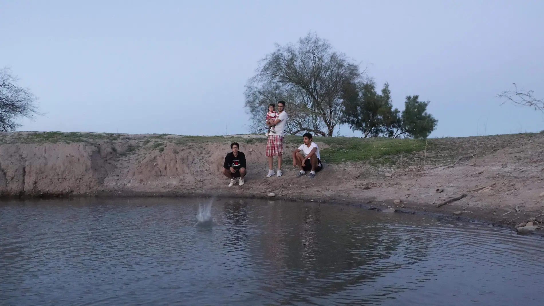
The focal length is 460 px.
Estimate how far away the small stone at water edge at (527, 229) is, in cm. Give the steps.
Opposite edges: (517, 231), (538, 227)
Actual span ~ 34.0 cm
Span in the image = sqrt((538 - 517)**2 + (231 - 227)**2) = 21 px
Depth = focal length * actual span / span in the image = 460 * 34.0 / 21 = 744.8 cm
